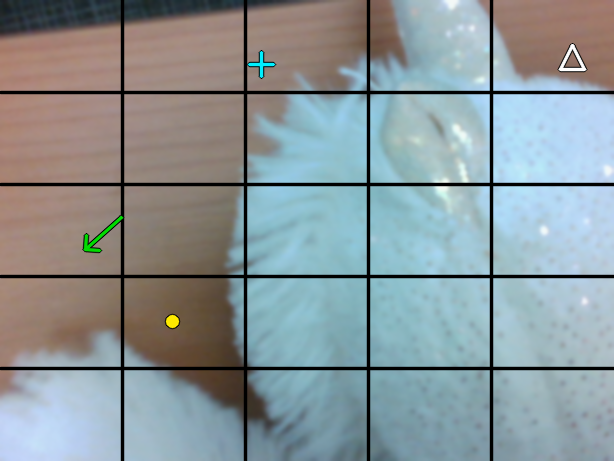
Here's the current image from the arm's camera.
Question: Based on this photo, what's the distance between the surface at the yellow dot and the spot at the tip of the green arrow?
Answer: 2.2 cm

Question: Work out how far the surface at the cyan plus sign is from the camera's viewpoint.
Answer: 14.4 cm

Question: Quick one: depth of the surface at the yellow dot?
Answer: 14.6 cm

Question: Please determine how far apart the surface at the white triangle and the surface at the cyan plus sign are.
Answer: 6.2 cm

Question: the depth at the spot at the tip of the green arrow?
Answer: 14.4 cm

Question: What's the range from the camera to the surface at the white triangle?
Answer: 14.8 cm

